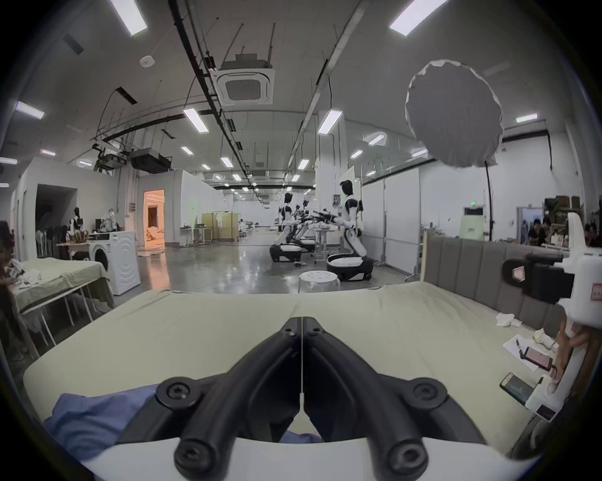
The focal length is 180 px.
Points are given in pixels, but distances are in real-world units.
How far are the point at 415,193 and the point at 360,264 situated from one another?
4.739 feet

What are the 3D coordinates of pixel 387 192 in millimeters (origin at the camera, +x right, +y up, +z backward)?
(1695, 956, -3168)

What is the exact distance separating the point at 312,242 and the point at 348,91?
5.00m

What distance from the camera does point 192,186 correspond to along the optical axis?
21.173ft

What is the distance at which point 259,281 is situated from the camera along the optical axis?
109.14 inches

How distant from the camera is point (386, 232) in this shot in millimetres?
3262

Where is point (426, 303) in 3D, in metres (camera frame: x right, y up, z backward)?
(0.679, -0.341, -0.774)

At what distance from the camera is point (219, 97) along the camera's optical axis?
7.771 feet

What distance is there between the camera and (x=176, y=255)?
457.5cm

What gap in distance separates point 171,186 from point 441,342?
26.122 ft

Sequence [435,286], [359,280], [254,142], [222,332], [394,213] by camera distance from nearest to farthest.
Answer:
[222,332] < [435,286] < [359,280] < [394,213] < [254,142]

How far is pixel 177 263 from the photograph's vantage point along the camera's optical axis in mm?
3690

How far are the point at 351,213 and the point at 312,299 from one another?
70.89 inches

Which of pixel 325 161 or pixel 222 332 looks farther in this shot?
pixel 325 161

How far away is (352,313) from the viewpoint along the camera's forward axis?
0.77 m

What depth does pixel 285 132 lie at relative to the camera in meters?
6.72

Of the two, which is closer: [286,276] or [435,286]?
[435,286]

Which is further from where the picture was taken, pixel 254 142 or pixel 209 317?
pixel 254 142

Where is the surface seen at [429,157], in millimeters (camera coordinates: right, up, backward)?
(5615, 3691, -5948)

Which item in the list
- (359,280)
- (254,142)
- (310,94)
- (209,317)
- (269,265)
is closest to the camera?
(209,317)

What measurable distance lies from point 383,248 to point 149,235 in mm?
8456

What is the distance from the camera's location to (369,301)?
0.90 meters

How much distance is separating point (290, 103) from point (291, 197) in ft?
12.99
